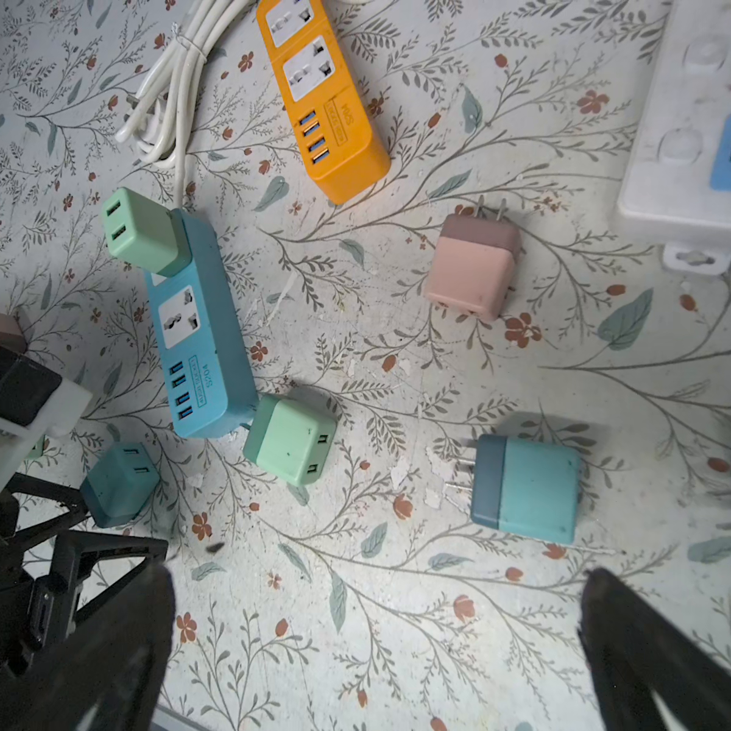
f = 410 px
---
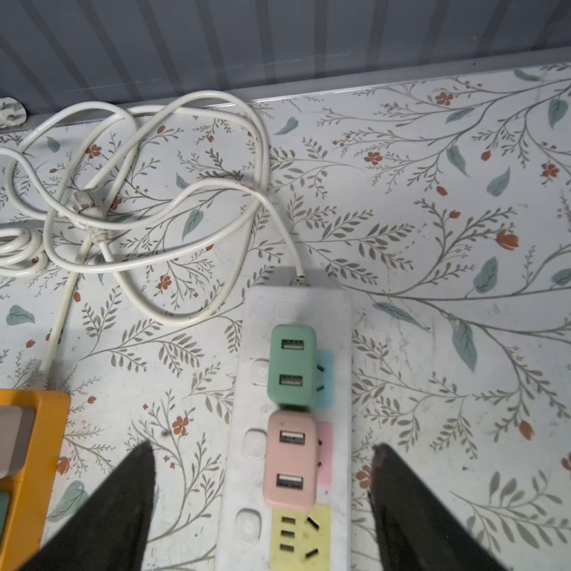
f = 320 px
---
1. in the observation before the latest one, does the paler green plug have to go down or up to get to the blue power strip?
Up.
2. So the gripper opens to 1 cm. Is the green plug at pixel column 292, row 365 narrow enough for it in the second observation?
No.
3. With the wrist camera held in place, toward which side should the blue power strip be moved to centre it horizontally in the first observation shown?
Right.
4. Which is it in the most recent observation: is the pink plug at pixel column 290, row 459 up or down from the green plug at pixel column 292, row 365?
Down.
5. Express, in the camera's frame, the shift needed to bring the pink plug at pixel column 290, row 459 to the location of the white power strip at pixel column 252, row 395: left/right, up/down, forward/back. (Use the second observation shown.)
Left: 2.0 cm, up: 1.0 cm, forward: 5.8 cm.
